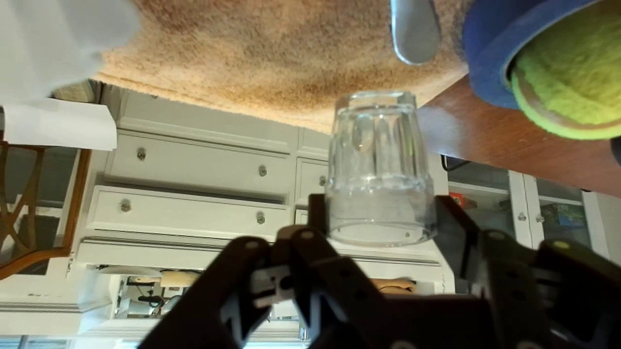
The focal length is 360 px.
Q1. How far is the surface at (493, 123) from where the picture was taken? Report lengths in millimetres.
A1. roughly 283 millimetres

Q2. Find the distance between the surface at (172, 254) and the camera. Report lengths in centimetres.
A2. roughly 122.6 centimetres

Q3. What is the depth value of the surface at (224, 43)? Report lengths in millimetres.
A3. roughly 190 millimetres

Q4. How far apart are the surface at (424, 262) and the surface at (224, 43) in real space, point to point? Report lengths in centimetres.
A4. roughly 151.7 centimetres

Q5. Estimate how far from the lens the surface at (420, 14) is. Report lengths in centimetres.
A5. roughly 16.8 centimetres

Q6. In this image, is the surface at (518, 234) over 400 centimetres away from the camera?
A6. nope

